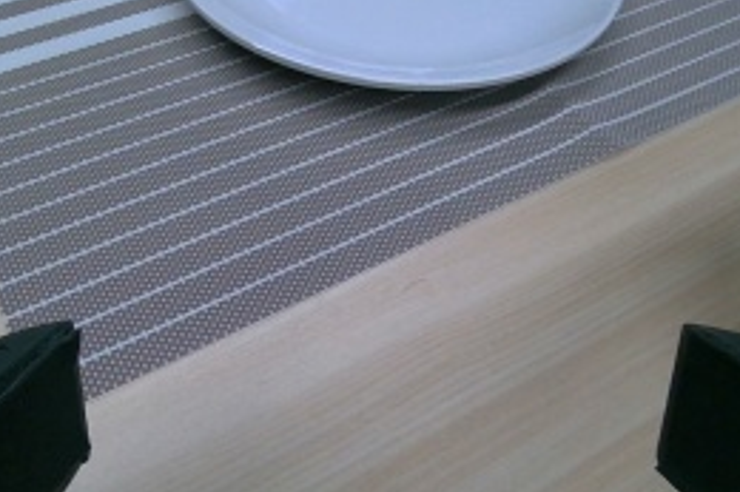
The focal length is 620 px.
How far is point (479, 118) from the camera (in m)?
0.243
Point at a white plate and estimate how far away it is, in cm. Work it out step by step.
Position in the image: (431, 32)
Edge pixels: (226, 32), (601, 32)
Apparent size = 601 - 226 = 375 px
True size: about 14.9 cm
Depth = focal length * true size / apparent size = 620 * 14.9 / 375 = 24.6 cm
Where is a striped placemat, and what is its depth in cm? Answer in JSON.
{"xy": [192, 180], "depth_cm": 22.1}
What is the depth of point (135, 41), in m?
0.259
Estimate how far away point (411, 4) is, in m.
0.271
